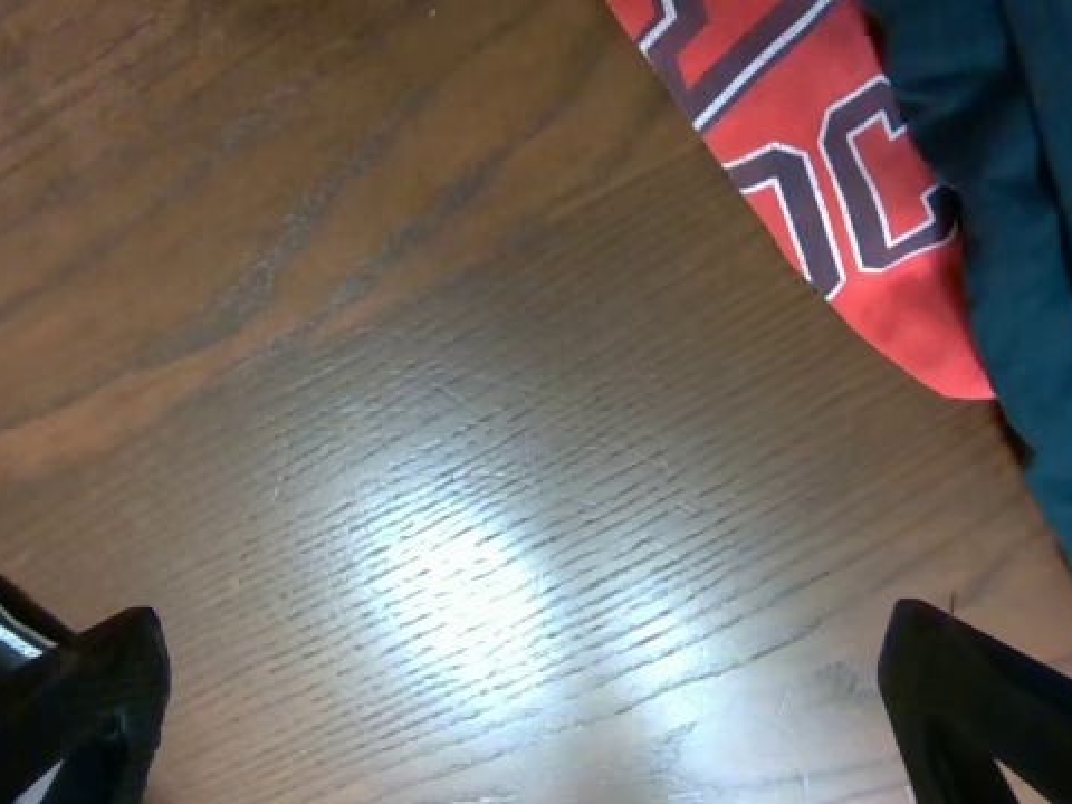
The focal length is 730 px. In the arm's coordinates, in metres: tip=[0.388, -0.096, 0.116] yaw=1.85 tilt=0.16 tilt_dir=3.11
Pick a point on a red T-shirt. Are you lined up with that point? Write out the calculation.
Red T-shirt: pixel (764, 63)
Spot straight below the gripper: (499, 399)
Gap right in the image ≈ 0.065 m
Gap up in the image ≈ 0.091 m
Image right, in the arm's axes = (cos(yaw), sin(yaw)) = (cos(1.85), sin(1.85)) = (-0.276, 0.961)
Image up, in the arm's axes = (-sin(yaw), cos(yaw)) = (-0.961, -0.276)
Move = gap right × image right + gap up × image up = 0.065 × (-0.276, 0.961) + 0.091 × (-0.961, -0.276) = (-0.105, 0.037) m
Target = tip + move = (0.388, -0.096) + (-0.105, 0.037) = (0.283, -0.059) m
Distance to move = √((-0.105)² + 0.037²) = 0.111 m
Lined up (within 0.02 m)? 0.111 ≥ 0.02, so no
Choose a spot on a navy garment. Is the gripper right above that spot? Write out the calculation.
Navy garment: pixel (1068, 97)
Spot straight below the gripper: (499, 399)
Gap right in the image ≈ 0.122 m
Gap up in the image ≈ 0.081 m
Image right, in the arm's axes = (cos(yaw), sin(yaw)) = (cos(1.85), sin(1.85)) = (-0.276, 0.961)
Image up, in the arm's axes = (-sin(yaw), cos(yaw)) = (-0.961, -0.276)
Move = gap right × image right + gap up × image up = 0.122 × (-0.276, 0.961) + 0.081 × (-0.961, -0.276) = (-0.112, 0.095) m
Target = tip + move = (0.388, -0.096) + (-0.112, 0.095) = (0.276, -0.001) m
Distance to move = √((-0.112)² + 0.095²) = 0.147 m
Lined up (within 0.02 m)? 0.147 ≥ 0.02, so no
